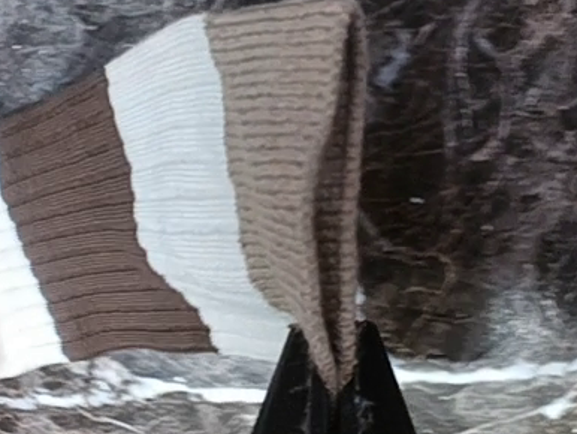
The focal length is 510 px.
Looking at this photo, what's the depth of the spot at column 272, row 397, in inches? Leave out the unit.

2.4

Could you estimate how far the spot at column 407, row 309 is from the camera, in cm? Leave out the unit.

13.2

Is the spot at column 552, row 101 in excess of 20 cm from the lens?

No

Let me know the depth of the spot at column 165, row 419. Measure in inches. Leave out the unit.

6.3

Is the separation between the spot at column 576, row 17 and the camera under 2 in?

No

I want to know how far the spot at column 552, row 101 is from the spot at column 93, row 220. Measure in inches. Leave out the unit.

5.0

